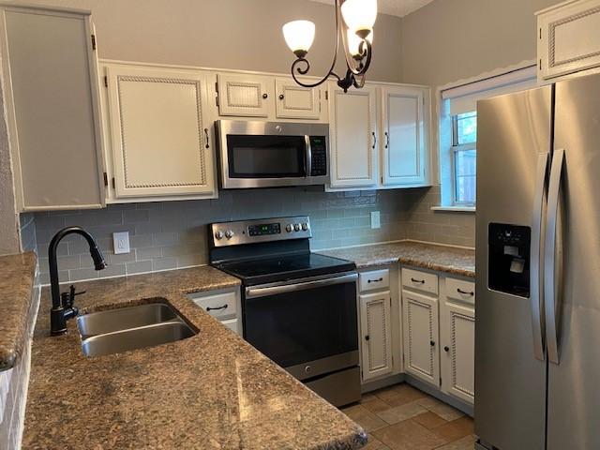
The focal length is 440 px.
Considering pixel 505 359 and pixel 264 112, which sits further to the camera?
pixel 264 112

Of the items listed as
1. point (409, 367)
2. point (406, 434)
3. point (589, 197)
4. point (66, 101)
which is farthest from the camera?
point (409, 367)

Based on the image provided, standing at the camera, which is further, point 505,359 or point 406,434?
point 406,434

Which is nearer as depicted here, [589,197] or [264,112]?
[589,197]

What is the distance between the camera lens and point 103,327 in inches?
79.0

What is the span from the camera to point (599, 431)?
1.66m

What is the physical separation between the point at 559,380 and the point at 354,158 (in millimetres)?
1772

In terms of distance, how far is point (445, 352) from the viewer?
2.65m

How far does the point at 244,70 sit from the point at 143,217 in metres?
1.11

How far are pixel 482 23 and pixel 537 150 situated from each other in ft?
5.05

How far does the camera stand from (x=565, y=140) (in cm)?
169

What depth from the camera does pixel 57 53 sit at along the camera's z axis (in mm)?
1901

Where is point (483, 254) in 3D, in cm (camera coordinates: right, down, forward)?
(85, 14, 207)

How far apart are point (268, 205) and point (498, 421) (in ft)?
6.05

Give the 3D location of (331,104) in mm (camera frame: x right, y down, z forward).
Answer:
(206, -791, 2920)

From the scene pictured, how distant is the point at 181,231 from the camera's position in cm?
283

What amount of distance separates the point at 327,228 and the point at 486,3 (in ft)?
5.98

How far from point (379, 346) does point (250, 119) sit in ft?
5.44

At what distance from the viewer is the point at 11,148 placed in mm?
1865

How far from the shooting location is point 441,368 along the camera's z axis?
2695 mm

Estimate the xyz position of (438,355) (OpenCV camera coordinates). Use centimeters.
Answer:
(84, 79, 270)

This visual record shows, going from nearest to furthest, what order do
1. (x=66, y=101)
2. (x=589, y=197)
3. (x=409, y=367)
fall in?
(x=589, y=197) → (x=66, y=101) → (x=409, y=367)

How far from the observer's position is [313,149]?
2.79m
